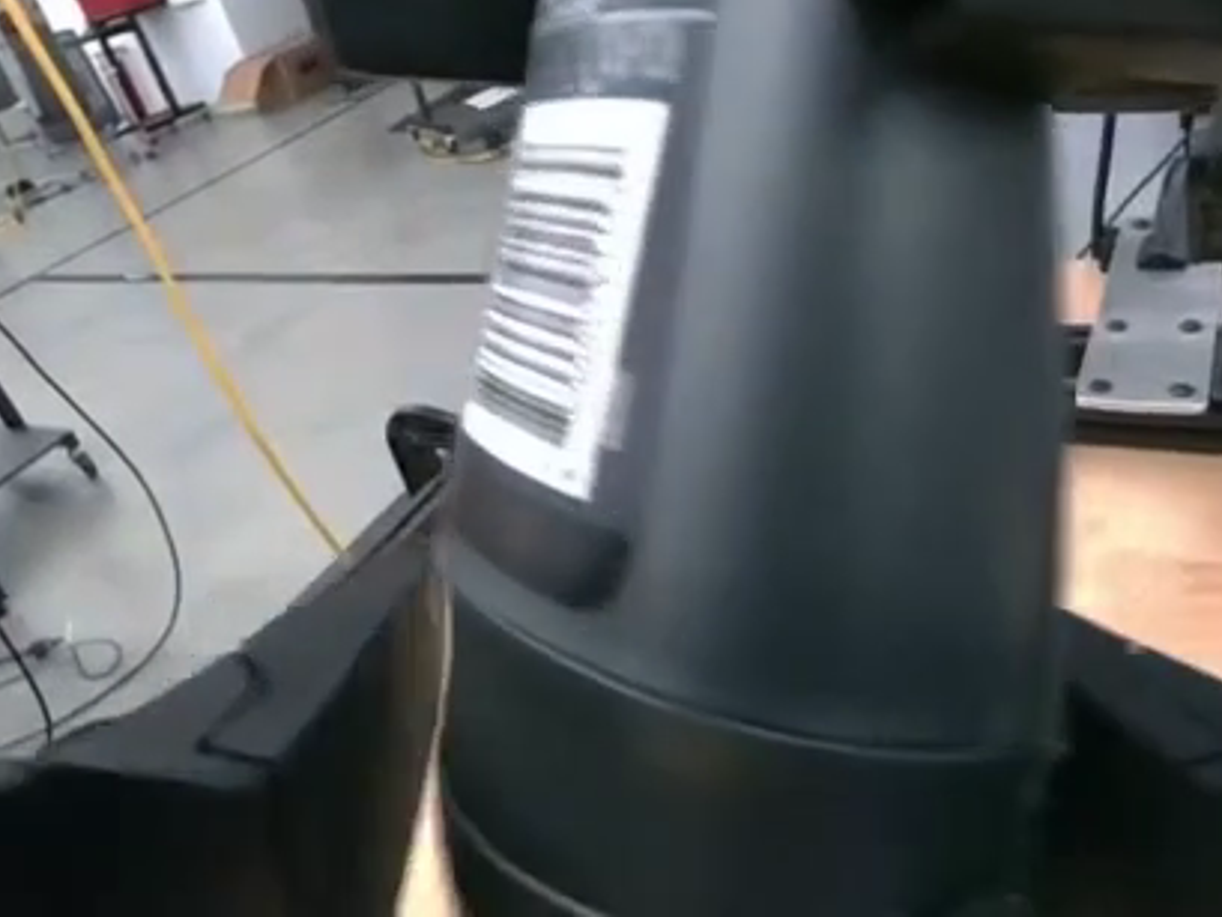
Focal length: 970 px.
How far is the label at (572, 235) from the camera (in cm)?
6.1
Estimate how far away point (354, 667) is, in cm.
7.3
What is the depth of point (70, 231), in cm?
514.3
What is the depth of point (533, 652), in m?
0.06
